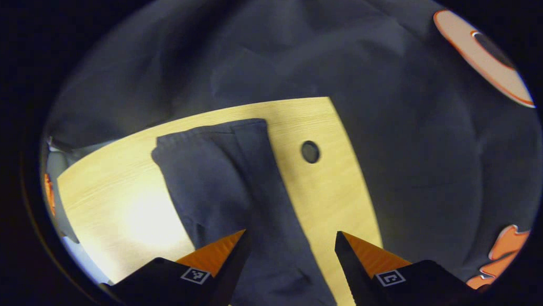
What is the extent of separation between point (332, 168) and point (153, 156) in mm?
396

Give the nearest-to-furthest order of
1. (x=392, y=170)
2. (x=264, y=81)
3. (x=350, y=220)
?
(x=392, y=170)
(x=350, y=220)
(x=264, y=81)

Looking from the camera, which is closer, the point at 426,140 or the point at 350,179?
the point at 426,140

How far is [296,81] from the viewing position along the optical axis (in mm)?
486

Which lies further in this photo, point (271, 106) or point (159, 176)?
point (271, 106)

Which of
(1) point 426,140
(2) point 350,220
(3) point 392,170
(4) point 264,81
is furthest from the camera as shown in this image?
(4) point 264,81

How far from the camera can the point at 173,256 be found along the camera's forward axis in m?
0.203

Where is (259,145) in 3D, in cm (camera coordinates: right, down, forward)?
(-2.4, -1.8, 33.2)

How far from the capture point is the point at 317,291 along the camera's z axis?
0.882 ft

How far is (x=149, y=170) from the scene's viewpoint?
234mm

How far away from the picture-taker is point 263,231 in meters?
0.281

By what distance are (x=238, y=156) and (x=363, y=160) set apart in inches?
13.14

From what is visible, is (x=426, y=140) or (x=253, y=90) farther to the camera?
(x=253, y=90)

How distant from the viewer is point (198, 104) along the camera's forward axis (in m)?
0.706

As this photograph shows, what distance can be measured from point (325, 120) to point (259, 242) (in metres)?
0.377

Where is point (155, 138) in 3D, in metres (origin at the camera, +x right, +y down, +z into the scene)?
(-0.213, -0.035, 0.252)

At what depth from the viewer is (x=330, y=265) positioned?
0.315 metres

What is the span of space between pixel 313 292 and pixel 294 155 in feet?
1.291

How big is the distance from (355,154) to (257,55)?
1.541 feet

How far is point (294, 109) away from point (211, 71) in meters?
0.406

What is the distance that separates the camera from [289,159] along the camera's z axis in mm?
358

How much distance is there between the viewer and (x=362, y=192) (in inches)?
16.71

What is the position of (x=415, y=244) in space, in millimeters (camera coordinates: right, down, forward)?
(372, 269, 251)
